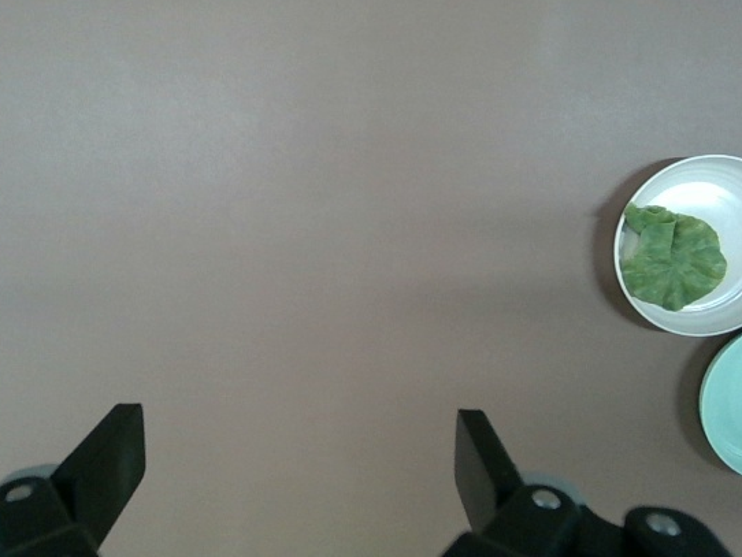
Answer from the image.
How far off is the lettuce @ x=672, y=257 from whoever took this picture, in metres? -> Approx. 0.580 m.
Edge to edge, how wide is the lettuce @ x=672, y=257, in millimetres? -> Approx. 116 mm.
